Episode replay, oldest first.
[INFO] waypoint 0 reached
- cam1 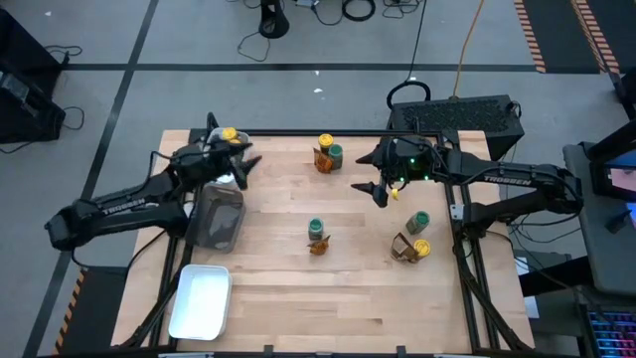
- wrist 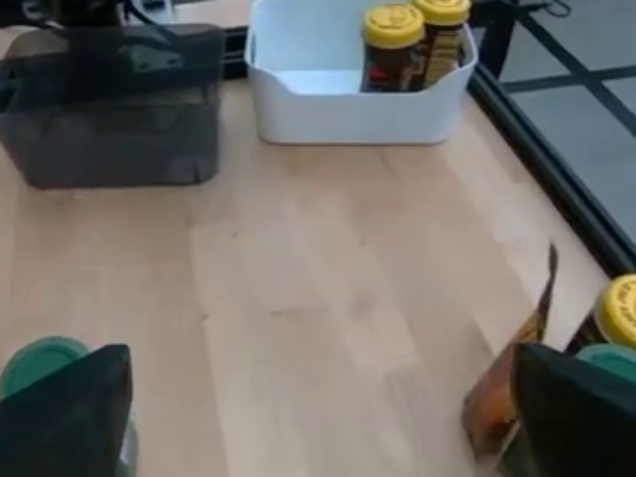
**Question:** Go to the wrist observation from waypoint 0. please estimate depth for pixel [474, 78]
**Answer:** 60.4 cm

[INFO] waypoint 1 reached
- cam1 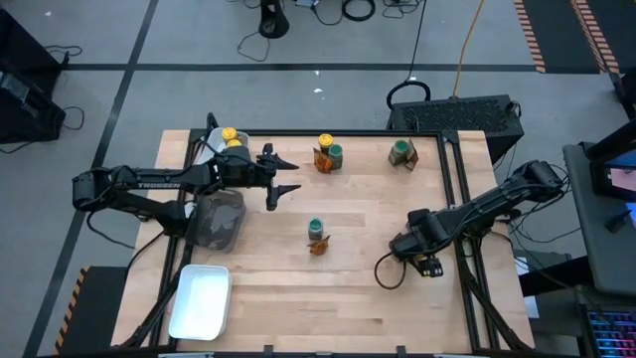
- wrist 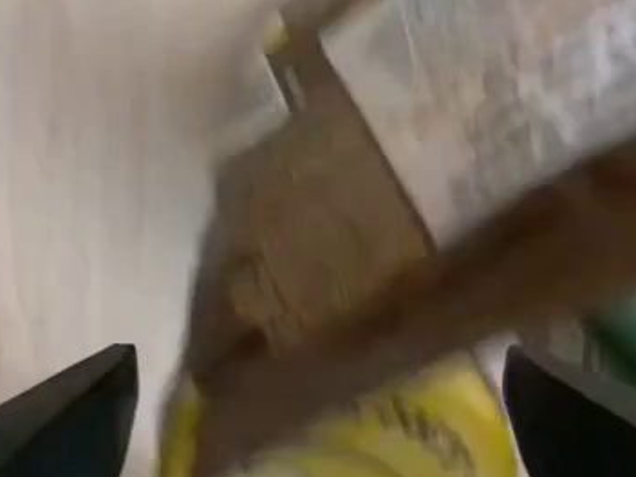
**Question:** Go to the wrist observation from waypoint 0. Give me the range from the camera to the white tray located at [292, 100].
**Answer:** 51.7 cm

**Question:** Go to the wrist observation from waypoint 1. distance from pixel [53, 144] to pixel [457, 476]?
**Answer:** 13.9 cm

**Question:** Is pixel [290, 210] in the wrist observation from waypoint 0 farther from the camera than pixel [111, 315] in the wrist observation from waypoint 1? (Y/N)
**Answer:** Y

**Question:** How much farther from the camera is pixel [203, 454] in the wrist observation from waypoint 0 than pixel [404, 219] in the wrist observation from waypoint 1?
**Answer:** 27.3 cm

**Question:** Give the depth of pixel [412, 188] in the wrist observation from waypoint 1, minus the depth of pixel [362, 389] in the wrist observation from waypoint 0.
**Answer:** -30.7 cm

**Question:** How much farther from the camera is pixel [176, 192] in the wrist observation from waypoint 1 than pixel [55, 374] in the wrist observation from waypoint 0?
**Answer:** 8.4 cm

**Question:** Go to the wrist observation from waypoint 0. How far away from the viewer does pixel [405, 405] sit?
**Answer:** 37.6 cm

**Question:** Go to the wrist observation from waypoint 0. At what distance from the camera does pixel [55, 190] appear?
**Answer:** 50.6 cm

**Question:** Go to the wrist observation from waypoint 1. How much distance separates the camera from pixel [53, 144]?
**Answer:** 16.1 cm

